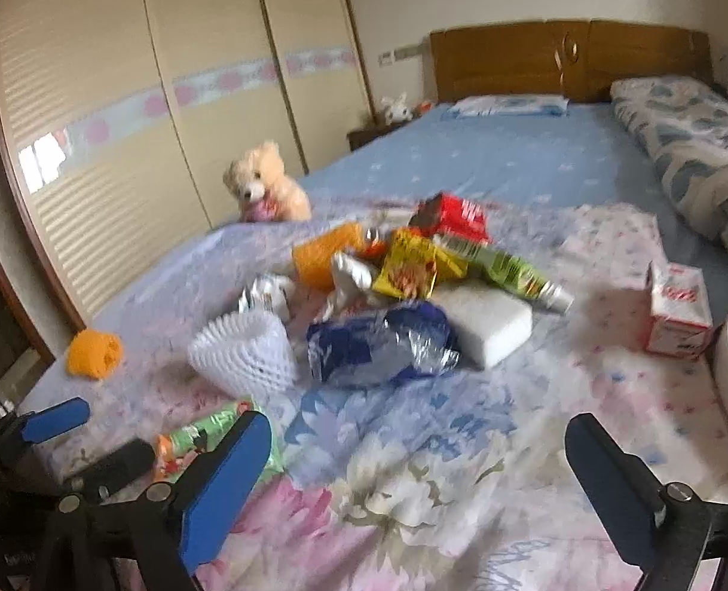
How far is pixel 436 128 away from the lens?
5.067 ft

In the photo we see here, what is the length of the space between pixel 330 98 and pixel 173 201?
1292mm

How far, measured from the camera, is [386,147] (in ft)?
4.61

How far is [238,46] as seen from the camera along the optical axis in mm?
1556

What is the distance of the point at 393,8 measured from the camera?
197.0 centimetres

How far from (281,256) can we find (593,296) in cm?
39.3

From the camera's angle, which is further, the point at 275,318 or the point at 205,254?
the point at 205,254

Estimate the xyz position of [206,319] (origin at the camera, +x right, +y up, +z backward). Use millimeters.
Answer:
(-189, -27, -412)

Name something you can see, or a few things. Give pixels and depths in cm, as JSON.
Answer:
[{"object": "white foam block", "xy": [492, 321], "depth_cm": 23.3}, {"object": "carton", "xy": [679, 310], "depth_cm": 18.1}]

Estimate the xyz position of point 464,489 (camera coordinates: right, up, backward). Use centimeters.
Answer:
(4.9, -10.1, -16.7)

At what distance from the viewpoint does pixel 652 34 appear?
1163mm

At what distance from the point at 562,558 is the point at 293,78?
7.645 ft

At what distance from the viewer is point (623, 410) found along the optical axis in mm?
169

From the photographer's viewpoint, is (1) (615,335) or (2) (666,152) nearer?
(1) (615,335)

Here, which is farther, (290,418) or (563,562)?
(290,418)

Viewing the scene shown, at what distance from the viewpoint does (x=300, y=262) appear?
366mm

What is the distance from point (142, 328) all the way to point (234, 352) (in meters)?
0.31

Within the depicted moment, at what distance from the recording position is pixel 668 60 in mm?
1185
